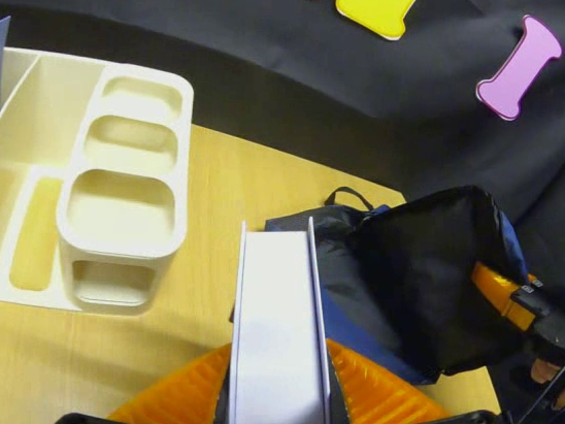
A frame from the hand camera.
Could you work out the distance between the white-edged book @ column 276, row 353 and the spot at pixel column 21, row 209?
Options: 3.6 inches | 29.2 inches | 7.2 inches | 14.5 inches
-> 14.5 inches
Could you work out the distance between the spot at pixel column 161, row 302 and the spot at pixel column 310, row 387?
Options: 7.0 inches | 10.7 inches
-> 10.7 inches
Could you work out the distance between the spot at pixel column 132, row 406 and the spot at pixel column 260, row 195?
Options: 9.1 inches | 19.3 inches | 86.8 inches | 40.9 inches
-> 19.3 inches
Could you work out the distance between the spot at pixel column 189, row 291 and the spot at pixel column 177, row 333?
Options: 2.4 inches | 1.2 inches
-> 2.4 inches
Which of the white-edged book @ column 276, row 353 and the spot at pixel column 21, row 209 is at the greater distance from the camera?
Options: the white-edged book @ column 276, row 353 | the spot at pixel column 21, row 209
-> the spot at pixel column 21, row 209
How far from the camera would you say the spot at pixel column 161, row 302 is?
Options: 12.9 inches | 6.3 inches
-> 12.9 inches
